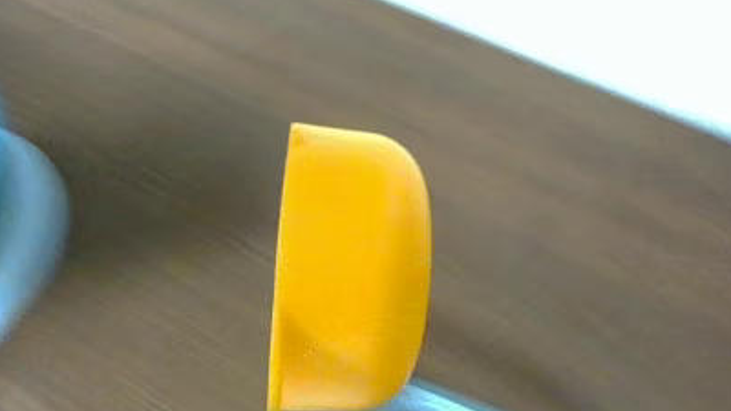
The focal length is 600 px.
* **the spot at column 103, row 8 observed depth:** 455 mm.
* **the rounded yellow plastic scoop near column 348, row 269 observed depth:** 104 mm.
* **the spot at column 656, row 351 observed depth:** 365 mm.
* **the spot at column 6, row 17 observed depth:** 440 mm.
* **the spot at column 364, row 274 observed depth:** 105 mm.
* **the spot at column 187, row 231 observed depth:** 366 mm.
